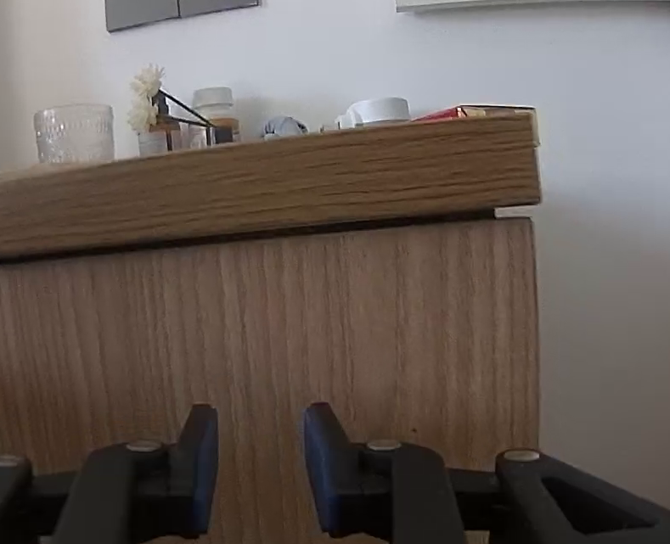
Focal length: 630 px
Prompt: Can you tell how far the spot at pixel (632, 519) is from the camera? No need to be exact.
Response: 3 in from the camera.

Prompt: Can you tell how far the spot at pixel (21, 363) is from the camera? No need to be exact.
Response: 8 in from the camera.

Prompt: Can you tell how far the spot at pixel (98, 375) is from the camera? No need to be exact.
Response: 7 in from the camera.

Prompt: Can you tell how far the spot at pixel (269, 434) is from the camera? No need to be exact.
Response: 7 in from the camera.

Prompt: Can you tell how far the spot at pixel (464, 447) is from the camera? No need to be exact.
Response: 7 in from the camera.

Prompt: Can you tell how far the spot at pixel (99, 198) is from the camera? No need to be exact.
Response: 7 in from the camera.

